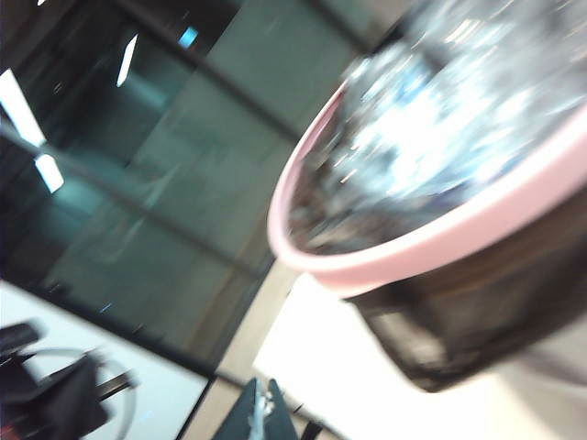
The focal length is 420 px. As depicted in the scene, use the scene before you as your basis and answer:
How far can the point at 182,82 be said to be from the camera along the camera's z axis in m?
3.01

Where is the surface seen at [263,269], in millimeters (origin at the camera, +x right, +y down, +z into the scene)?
(-262, 382, 3105)

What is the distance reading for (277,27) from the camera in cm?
320.0

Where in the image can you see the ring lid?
[440,242]

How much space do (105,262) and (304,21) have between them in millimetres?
2320

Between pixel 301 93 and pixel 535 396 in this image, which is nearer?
pixel 535 396

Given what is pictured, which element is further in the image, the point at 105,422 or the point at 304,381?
the point at 304,381

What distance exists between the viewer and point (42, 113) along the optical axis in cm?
275.3

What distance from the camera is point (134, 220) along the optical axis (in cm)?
277.9

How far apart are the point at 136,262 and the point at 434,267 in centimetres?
286.6

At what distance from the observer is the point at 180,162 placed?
2895mm

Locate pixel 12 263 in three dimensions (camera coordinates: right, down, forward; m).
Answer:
(-1.761, 0.276, 2.573)

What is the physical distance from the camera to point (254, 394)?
0.09 metres

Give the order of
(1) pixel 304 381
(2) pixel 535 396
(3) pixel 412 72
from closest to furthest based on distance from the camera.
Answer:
(3) pixel 412 72 < (2) pixel 535 396 < (1) pixel 304 381

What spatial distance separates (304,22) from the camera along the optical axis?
10.773ft

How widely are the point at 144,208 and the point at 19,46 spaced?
1361 mm

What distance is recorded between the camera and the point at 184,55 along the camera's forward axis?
3.00 meters

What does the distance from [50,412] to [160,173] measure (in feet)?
8.76
